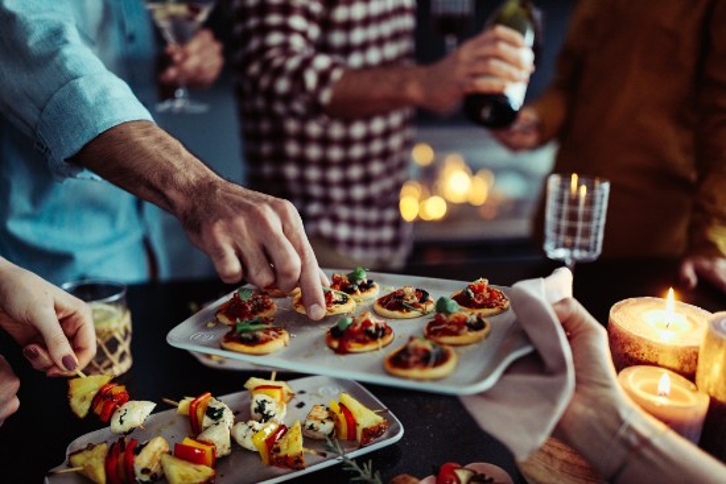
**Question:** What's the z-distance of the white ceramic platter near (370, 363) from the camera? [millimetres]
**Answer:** 871 millimetres.

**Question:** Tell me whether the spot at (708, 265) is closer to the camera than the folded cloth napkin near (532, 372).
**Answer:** No.

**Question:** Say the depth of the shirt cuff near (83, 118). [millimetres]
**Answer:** 1028 millimetres.

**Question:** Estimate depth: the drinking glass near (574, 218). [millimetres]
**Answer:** 1298 millimetres.

